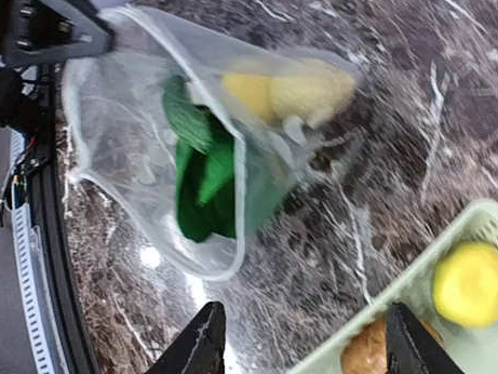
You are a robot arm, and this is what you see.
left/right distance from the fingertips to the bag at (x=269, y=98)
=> left: 37 mm
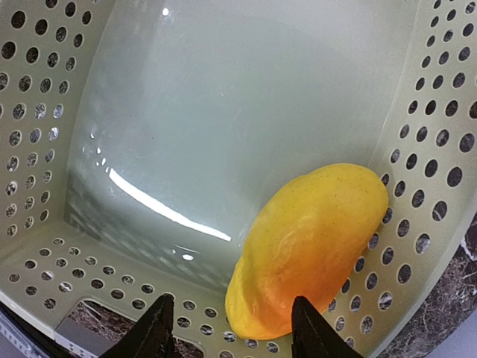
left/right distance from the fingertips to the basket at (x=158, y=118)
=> left: 45 mm
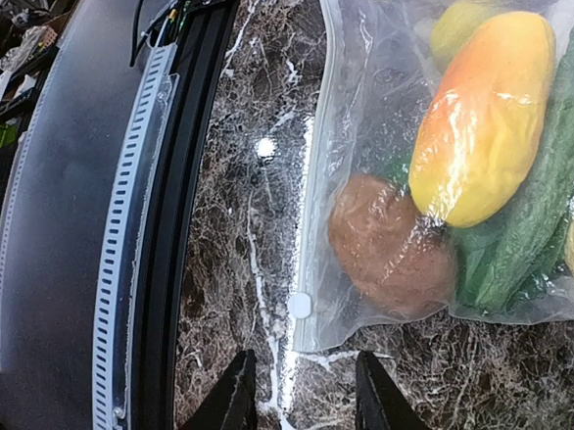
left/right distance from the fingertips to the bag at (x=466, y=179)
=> right: 68 mm
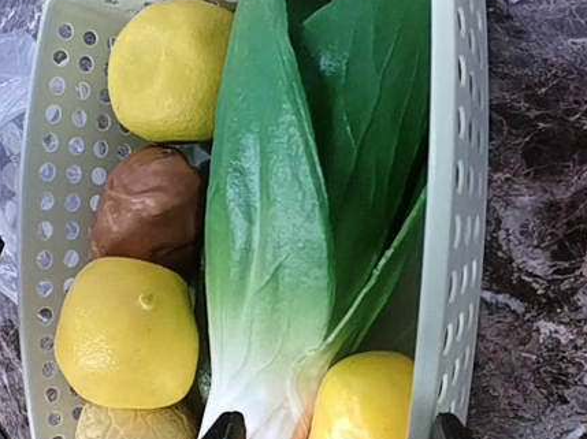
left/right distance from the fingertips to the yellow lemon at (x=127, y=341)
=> left: 84 mm
